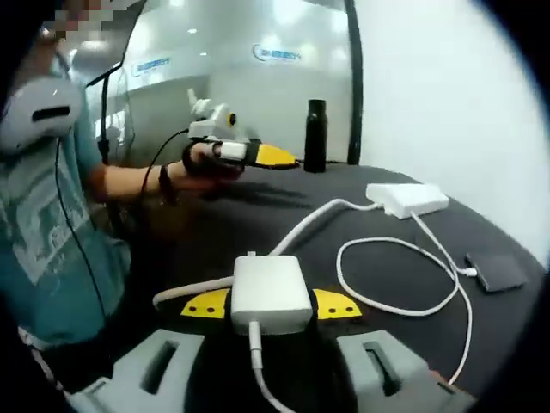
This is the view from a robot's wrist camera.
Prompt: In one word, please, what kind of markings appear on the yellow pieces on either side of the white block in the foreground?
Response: Dots

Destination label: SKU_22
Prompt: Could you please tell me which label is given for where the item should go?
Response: The item should go to SKU_22.

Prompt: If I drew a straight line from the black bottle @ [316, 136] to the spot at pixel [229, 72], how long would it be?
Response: 0.577 m.

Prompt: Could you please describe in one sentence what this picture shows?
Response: A gripper's jaws reach over a dark table holding white adapters with cables and a bottle, while a person in a teal shirt holds a similar yellow-tipped device on the left.

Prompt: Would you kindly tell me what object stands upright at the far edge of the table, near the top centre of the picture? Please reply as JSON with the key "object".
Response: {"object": "black bottle"}

